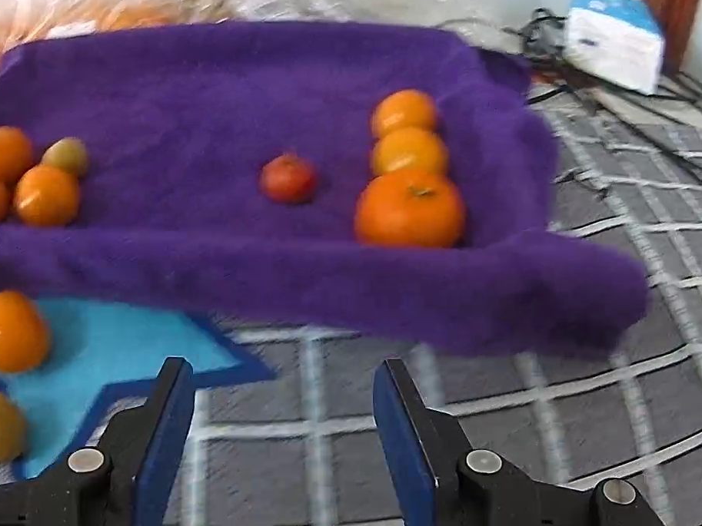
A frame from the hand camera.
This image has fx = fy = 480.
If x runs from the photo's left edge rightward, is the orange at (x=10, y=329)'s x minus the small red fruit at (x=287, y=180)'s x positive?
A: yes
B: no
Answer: B
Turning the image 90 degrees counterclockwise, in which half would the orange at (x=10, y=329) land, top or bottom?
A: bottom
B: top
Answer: A
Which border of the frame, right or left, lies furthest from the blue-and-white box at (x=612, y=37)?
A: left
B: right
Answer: A
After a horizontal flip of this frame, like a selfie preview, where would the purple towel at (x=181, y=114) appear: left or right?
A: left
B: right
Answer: B
